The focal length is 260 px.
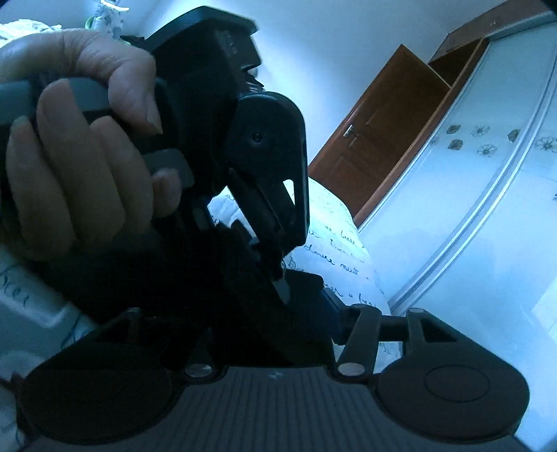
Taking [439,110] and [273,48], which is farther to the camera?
[273,48]

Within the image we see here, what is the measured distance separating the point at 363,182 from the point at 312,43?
56.26 inches

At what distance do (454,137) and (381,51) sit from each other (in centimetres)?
156.8

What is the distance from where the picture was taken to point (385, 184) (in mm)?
1387

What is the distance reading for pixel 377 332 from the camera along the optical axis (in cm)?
7.4

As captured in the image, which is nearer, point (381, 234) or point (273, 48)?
point (381, 234)

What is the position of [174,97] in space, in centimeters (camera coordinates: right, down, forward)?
(-5.1, -6.6, 10.4)

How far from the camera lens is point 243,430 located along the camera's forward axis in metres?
0.039

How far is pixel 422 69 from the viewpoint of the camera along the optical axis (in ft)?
5.984

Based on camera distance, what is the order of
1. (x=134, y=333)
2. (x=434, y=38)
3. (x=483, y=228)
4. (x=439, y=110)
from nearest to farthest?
1. (x=134, y=333)
2. (x=483, y=228)
3. (x=439, y=110)
4. (x=434, y=38)

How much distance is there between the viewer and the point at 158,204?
0.344ft

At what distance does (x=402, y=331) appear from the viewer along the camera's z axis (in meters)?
0.078

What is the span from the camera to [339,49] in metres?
1.898

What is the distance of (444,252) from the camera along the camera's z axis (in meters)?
0.698

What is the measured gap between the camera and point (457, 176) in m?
0.824

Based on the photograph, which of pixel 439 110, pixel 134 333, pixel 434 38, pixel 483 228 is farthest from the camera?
pixel 434 38

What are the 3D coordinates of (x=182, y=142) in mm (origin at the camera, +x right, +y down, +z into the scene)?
(-48, -46, 115)

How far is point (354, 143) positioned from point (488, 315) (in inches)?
80.90

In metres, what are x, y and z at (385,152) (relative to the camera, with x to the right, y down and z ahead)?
(0.982, -0.790, 2.199)

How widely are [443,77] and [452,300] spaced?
2383 millimetres

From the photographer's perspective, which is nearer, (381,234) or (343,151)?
(381,234)

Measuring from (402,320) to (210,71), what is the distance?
0.437ft

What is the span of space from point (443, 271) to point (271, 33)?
7.864 feet
